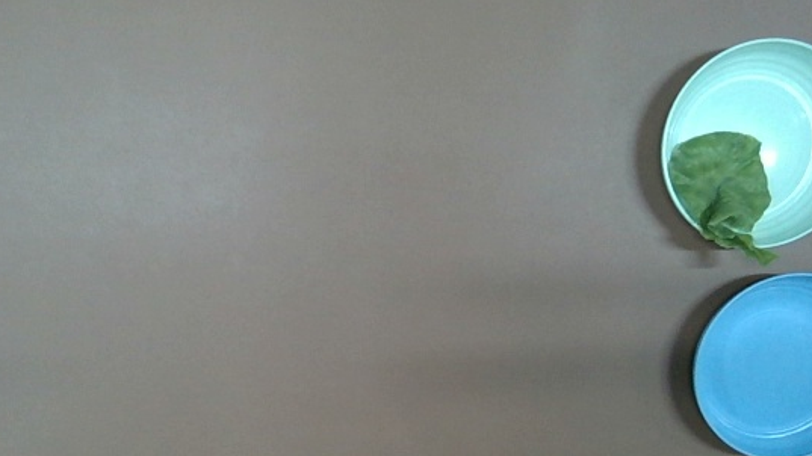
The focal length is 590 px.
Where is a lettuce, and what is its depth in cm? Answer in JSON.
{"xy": [723, 186], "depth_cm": 57.9}
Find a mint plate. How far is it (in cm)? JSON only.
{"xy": [785, 106], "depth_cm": 57.5}
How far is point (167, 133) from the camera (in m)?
0.575
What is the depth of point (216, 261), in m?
0.592
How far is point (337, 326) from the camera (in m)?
0.602
